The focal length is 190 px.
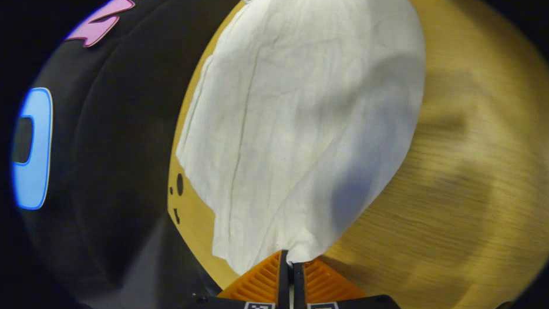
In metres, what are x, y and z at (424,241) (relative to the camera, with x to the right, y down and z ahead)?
(0.081, 0.052, 0.067)

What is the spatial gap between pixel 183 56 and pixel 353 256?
1.818ft

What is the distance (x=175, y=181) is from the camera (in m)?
0.404

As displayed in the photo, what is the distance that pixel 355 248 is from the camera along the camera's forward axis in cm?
9.8

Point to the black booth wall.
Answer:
(113, 148)

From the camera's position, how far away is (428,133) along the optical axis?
76 millimetres

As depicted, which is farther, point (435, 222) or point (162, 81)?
point (162, 81)

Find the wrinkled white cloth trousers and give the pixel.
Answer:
[300, 113]

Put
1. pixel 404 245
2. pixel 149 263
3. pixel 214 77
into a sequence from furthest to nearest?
pixel 149 263 > pixel 214 77 > pixel 404 245

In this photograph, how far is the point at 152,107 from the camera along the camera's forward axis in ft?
1.234

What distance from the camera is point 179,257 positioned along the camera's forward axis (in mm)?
420

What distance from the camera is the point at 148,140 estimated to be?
39.1 cm

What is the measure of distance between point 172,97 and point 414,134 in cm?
50.1

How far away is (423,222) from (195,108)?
38.7 cm

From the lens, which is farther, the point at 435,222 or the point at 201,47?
the point at 201,47

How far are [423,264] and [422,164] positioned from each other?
0.067 m

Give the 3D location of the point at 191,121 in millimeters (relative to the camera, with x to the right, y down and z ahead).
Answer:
(-167, -77, 346)

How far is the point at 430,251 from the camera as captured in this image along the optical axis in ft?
0.203

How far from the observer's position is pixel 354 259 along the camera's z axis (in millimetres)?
96
